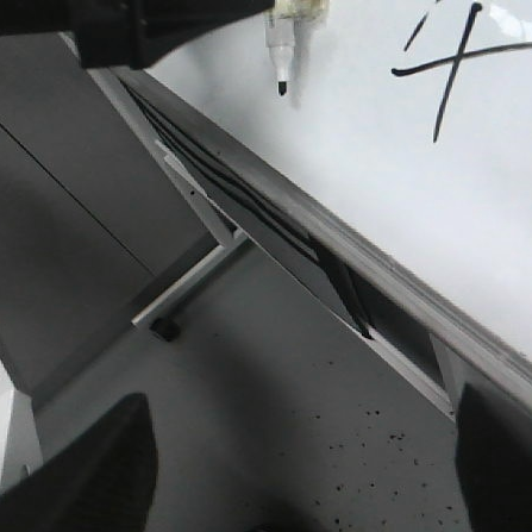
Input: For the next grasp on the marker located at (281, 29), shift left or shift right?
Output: left
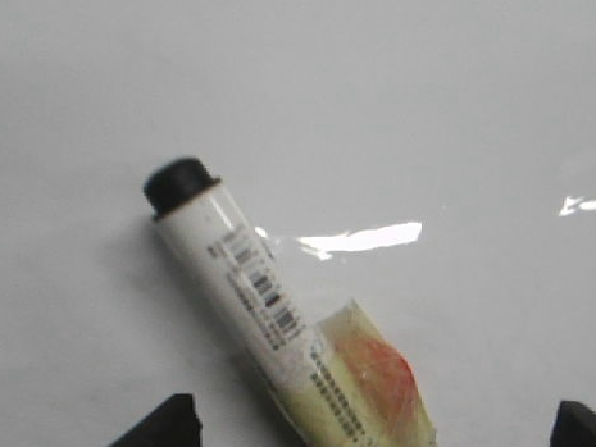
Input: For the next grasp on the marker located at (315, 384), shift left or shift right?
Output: left
